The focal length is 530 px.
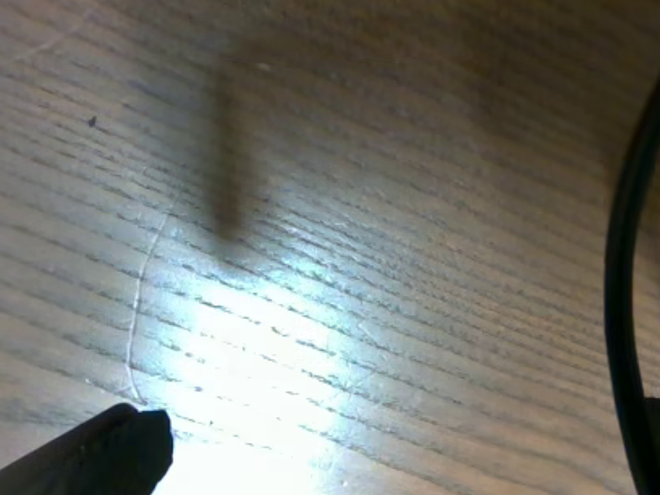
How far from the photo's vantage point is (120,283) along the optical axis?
5.28 inches

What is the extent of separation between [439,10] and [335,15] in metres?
0.022

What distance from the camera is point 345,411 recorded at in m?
0.145

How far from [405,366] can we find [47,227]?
0.092 m

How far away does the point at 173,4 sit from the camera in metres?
0.110

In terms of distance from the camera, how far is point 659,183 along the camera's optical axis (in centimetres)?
11.7

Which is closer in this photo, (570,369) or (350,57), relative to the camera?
(350,57)

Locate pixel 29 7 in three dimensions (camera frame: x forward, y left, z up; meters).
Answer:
(0.112, 0.059, 0.048)

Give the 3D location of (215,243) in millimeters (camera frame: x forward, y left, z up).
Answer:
(129, 26, 1)

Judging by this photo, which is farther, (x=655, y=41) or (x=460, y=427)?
(x=460, y=427)

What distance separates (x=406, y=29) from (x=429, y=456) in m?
0.115

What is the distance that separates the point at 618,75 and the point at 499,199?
0.038 metres

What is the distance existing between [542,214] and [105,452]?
101 millimetres

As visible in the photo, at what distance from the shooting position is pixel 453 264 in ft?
0.420

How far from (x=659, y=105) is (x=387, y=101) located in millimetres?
63

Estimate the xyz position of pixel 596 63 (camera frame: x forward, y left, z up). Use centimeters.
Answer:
(10.9, -5.9, 4.1)

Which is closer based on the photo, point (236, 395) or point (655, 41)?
point (655, 41)

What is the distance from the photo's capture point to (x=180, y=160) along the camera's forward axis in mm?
122

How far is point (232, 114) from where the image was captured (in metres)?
0.118

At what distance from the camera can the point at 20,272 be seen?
0.440 feet

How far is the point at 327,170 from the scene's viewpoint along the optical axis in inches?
4.76
